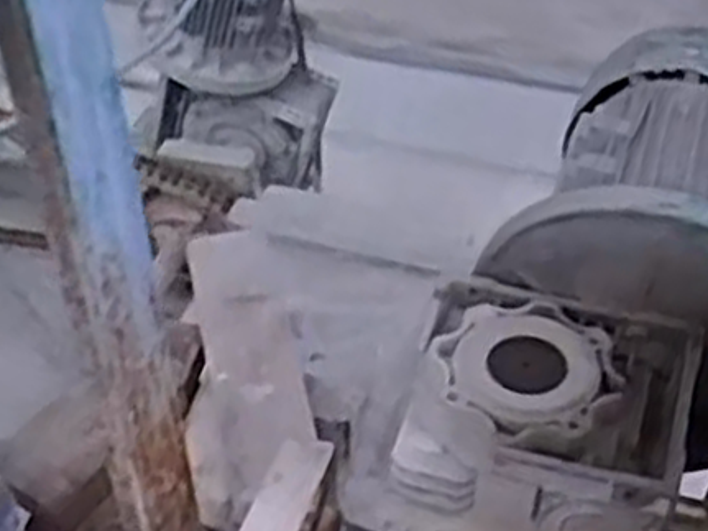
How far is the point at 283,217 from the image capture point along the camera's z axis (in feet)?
4.05

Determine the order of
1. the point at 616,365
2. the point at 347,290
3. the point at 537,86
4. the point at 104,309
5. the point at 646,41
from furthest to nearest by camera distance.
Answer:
the point at 537,86, the point at 347,290, the point at 646,41, the point at 616,365, the point at 104,309

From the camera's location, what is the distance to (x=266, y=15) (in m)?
1.52

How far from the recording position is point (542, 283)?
25.30 inches

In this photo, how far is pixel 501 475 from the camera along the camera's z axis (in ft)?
1.88

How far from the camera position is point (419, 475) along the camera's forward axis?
0.59 metres

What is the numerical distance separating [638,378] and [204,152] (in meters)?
1.01

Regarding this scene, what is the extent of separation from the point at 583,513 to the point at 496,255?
0.509 ft

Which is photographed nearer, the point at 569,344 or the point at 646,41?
the point at 569,344

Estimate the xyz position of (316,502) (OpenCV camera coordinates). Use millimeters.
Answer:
(-21, 132, 685)

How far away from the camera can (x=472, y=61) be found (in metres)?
2.64

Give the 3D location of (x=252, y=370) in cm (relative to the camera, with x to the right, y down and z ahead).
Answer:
(-7.1, 7.4, 86.7)

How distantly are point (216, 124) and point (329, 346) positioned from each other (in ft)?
1.92

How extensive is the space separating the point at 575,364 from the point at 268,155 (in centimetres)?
105.7

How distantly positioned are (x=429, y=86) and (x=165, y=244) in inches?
48.35

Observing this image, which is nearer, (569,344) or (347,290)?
(569,344)

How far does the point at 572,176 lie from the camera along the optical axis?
702 millimetres

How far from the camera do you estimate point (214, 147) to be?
1.55 m

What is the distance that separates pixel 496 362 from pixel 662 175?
0.15 meters

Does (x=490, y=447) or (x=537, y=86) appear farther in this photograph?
(x=537, y=86)

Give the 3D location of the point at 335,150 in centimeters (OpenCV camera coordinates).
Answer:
(-3.1, -20.4, 220.4)

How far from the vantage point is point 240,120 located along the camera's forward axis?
5.241 ft

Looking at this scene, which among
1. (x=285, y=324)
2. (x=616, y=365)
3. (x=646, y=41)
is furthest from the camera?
(x=285, y=324)
